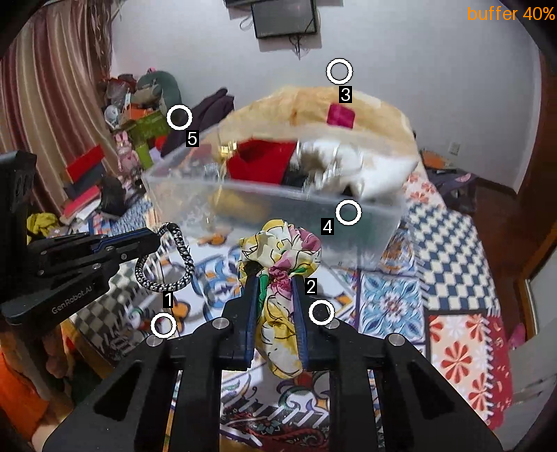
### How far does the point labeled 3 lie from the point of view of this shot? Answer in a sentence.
In camera coordinates, the point labeled 3 has a depth of 103.5 cm.

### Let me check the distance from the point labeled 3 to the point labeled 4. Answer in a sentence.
In the real scene, the point labeled 3 and the point labeled 4 are separated by 138.2 cm, point to point.

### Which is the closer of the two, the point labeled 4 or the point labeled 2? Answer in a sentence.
Comparing the point labeled 4 and the point labeled 2, the smaller distance from the camera belongs to the point labeled 2.

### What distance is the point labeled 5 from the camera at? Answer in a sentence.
The camera is separated from the point labeled 5 by 147.7 cm.

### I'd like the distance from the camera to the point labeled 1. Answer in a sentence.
The photo places the point labeled 1 at a depth of 15.5 cm.

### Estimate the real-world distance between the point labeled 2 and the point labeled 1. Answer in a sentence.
The estimated distance from the point labeled 1 to the point labeled 2 is 14.2 cm.

